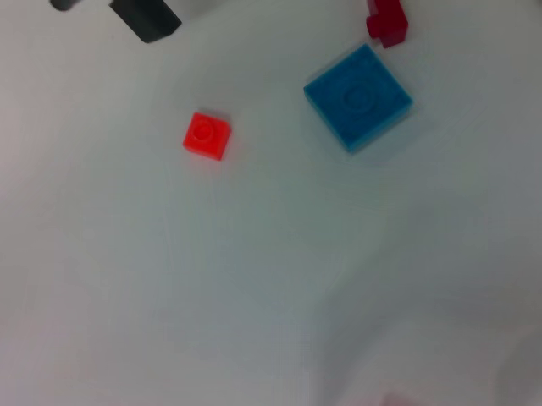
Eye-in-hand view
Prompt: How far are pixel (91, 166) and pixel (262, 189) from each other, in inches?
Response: 3.1 inches

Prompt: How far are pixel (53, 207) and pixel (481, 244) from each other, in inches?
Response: 7.3 inches

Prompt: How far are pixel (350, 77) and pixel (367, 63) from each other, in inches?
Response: 0.4 inches

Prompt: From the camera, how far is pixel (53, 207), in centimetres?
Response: 23.3 centimetres

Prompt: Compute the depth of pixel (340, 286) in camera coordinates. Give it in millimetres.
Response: 212 millimetres

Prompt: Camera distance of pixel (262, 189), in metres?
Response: 0.223 metres

